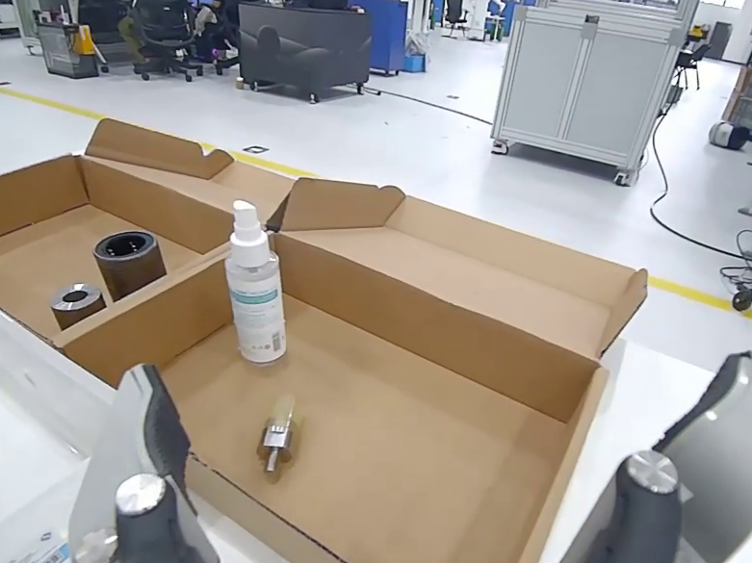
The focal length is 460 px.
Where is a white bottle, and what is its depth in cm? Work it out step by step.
Pixel: (254, 280)
Opposite edges: (246, 202), (262, 364)
Apparent size = sqrt((262 - 246)^2 + (364 - 202)^2) = 163 px
Real size: about 13.8 cm
Depth = focal length * real size / apparent size = 460 * 13.8 / 163 = 38.9 cm
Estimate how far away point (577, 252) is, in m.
0.551
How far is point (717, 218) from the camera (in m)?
2.347
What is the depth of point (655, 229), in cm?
223.0
